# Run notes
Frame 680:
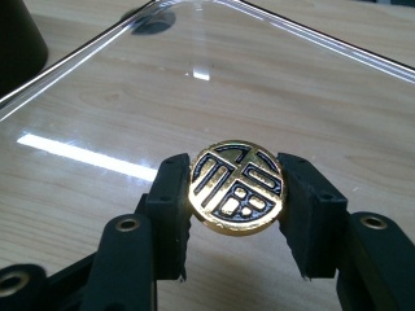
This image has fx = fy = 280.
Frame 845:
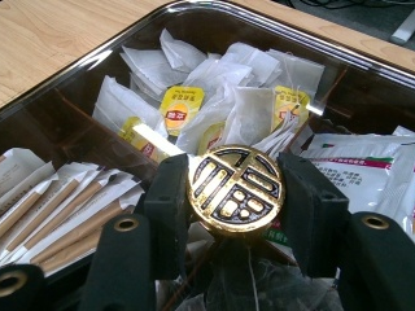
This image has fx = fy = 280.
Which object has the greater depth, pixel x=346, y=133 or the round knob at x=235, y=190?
Pixel x=346, y=133.

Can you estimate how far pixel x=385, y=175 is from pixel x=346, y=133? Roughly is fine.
Around 6 centimetres.

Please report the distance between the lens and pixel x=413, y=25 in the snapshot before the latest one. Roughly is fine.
Around 25 centimetres.

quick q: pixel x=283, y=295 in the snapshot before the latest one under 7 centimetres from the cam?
No.

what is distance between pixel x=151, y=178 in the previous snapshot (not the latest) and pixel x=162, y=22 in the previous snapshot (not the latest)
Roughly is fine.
Around 16 centimetres.

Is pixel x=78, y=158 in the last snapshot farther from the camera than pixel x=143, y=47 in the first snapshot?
No.

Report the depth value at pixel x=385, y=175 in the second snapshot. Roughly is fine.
Around 13 centimetres.

